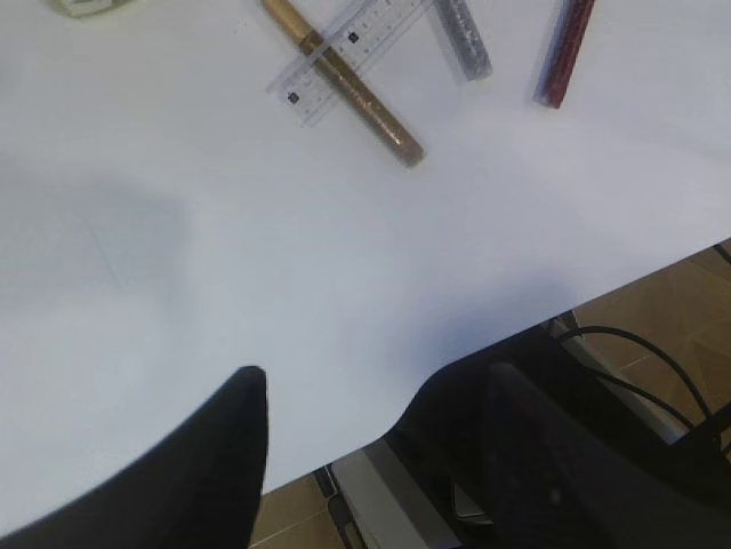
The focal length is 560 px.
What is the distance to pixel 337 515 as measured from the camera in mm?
945

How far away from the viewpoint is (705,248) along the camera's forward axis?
15.64 inches

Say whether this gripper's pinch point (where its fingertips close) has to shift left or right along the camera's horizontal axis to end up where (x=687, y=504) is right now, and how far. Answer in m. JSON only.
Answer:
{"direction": "right", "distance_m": 0.038}

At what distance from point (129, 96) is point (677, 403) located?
4.189ft

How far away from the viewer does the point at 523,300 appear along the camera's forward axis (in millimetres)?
370

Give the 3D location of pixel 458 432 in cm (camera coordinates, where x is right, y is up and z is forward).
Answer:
(11.0, -20.9, 67.2)

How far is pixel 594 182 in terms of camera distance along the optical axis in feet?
1.240

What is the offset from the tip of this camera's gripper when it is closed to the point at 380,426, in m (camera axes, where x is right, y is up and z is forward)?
(0.007, -0.074, 0.232)

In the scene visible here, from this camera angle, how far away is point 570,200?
14.76 inches

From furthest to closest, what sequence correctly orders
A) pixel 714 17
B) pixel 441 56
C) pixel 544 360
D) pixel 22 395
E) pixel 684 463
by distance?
1. pixel 544 360
2. pixel 684 463
3. pixel 714 17
4. pixel 441 56
5. pixel 22 395

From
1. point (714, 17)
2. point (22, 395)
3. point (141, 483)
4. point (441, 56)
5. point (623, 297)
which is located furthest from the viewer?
point (623, 297)

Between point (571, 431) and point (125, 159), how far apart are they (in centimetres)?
29.7

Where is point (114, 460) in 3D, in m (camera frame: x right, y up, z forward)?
(-0.143, -0.116, 0.324)

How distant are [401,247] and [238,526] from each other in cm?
26.4

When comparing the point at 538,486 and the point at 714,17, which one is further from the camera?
the point at 714,17

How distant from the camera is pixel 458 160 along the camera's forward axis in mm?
358

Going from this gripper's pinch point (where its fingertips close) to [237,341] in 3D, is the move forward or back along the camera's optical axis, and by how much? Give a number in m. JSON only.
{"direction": "forward", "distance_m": 0.214}

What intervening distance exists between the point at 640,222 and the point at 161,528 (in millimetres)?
387

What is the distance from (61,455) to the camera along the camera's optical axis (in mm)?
318

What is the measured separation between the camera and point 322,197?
34.2 cm

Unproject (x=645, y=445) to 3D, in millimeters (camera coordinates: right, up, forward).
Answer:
(291, -196, 592)

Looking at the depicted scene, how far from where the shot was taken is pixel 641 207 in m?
0.386

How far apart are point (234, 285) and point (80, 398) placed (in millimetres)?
105

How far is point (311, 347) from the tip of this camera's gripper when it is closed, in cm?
22.7

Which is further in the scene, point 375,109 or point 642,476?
point 375,109

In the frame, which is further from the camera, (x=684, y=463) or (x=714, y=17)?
(x=684, y=463)

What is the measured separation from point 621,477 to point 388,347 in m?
0.277
